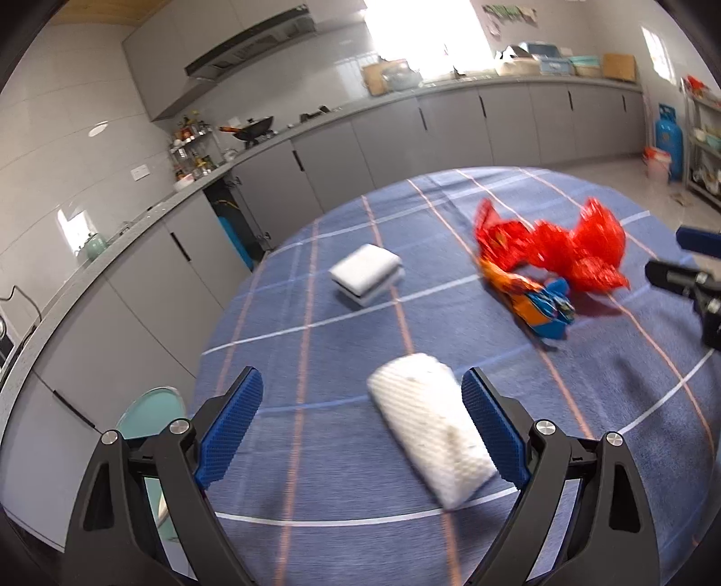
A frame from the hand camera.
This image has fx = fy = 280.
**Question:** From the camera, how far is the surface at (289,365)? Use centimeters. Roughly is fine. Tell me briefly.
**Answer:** Seen from the camera, the surface at (289,365) lies at a depth of 24 cm.

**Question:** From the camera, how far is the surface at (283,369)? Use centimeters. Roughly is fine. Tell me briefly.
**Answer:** Seen from the camera, the surface at (283,369) lies at a depth of 23 cm.

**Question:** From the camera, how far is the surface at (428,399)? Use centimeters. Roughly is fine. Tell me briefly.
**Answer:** Seen from the camera, the surface at (428,399) lies at a depth of 15 cm.

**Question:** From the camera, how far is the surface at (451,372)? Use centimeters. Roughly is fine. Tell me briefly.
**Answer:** Seen from the camera, the surface at (451,372) lies at a depth of 18 cm.

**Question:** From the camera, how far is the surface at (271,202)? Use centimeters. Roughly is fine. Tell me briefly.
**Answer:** Seen from the camera, the surface at (271,202) lies at a depth of 172 cm.

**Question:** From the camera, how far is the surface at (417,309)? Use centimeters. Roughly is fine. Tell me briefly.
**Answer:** Seen from the camera, the surface at (417,309) lies at a depth of 24 cm.

